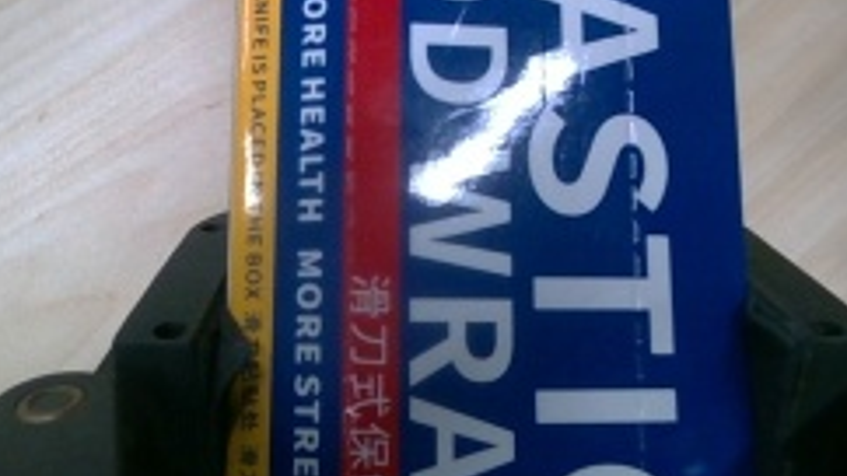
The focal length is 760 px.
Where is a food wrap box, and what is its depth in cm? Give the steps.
Position in the image: (491, 467)
Edge pixels: (232, 213), (740, 213)
Size in pixels = 740 - 232 = 508 px
Physical size ≈ 5.5 cm
Depth = focal length × physical size / size in pixels = 760 × 5.5 / 508 = 8.2 cm
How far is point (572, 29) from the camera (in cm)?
8.6
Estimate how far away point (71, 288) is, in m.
0.208
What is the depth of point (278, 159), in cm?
8.2
